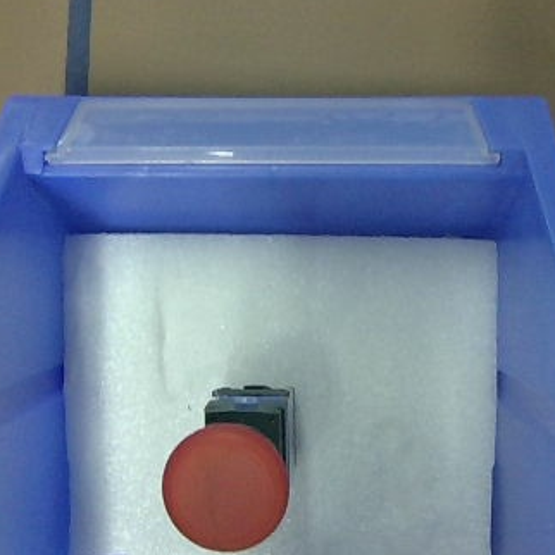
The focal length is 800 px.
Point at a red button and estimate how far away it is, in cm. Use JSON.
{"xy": [226, 483], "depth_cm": 23.9}
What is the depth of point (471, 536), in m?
0.315
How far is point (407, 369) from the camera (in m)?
0.313
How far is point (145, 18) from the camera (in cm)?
34.2
